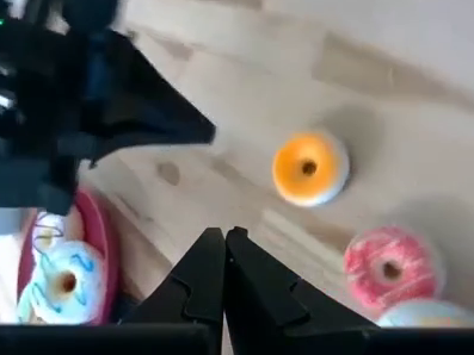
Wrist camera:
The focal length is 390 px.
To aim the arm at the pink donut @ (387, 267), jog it 9.3 centimeters to the right and 5.7 centimeters down.
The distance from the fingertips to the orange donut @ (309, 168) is 16.0 centimeters.
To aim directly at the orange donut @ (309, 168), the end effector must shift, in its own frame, down.
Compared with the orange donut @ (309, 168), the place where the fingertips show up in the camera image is lower.
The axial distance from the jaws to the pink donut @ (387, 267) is 8.1 centimeters.
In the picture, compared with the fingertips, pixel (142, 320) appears lower.
